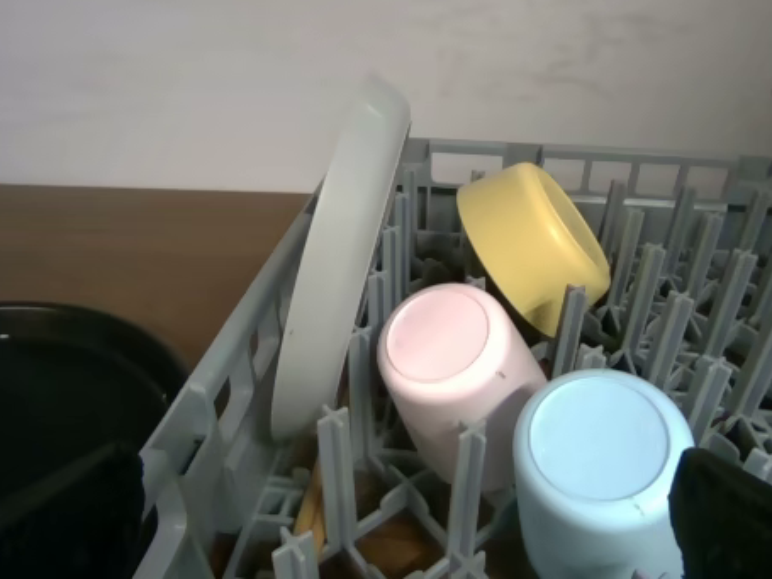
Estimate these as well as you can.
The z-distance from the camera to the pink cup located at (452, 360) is 22 cm.
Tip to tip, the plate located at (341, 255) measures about 15 cm.
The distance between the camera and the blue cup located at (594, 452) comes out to 18 cm.
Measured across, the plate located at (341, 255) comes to 3 cm.
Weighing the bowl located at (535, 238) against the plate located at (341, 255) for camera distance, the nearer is the plate.
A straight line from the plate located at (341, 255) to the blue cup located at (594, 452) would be 11 cm long.
